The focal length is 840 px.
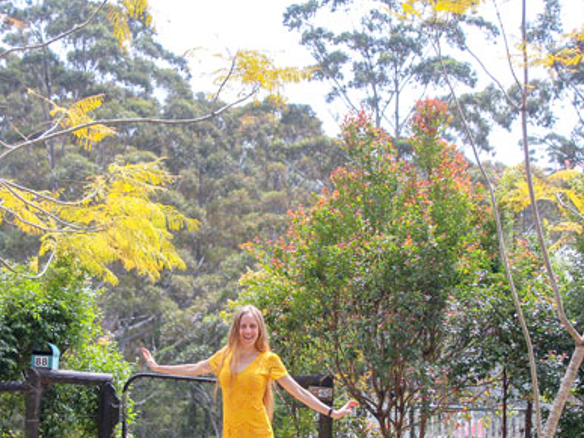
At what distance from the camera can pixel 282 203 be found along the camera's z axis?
2513cm

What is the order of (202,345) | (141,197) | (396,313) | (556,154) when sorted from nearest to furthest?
(396,313) → (141,197) → (202,345) → (556,154)

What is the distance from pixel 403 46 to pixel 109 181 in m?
18.6

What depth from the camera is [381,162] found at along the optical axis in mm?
6650

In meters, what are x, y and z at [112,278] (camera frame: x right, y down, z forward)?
(-2.03, 0.68, 9.45)

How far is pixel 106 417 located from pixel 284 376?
6.84ft

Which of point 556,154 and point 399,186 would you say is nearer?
point 399,186

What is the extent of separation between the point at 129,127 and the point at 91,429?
18.0 metres

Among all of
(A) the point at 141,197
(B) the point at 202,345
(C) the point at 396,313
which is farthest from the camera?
(B) the point at 202,345

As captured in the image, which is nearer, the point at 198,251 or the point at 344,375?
the point at 344,375

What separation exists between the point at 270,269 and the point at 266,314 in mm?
359

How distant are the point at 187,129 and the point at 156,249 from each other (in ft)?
56.9

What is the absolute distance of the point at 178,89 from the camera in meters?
26.7

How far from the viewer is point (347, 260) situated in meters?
6.13

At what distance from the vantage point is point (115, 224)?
6.89m

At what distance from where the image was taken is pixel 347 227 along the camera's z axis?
638 cm

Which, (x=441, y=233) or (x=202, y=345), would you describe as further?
(x=202, y=345)

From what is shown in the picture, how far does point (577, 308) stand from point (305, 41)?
64.0ft

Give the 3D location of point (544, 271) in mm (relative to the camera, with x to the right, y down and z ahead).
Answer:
(2091, 435, 6984)

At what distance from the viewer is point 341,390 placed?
251 inches

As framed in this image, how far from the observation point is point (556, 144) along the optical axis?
25.9m

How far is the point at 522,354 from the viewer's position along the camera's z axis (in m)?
6.21

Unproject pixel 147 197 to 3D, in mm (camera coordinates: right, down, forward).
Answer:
(-1356, -202, 7863)
